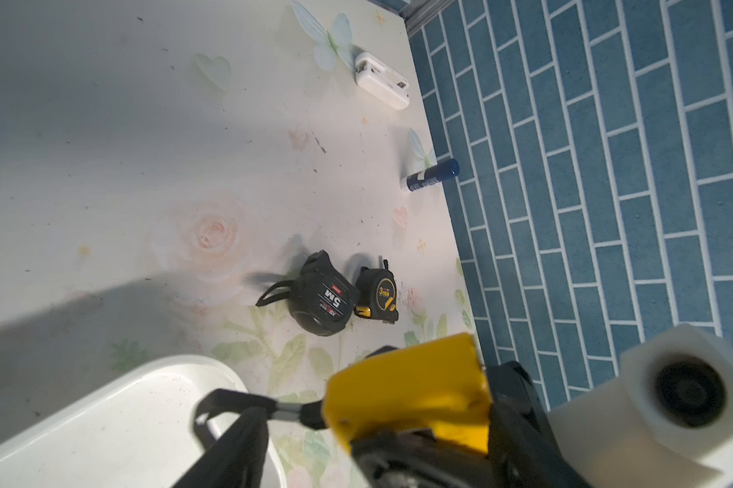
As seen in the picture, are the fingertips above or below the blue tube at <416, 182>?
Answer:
Below
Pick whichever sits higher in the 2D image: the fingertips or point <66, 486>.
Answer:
The fingertips
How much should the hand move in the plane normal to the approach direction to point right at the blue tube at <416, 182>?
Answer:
Right 6.5 cm, down 4.3 cm
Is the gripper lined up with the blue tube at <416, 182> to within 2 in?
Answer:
No
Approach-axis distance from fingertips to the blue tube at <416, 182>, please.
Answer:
40.1 cm
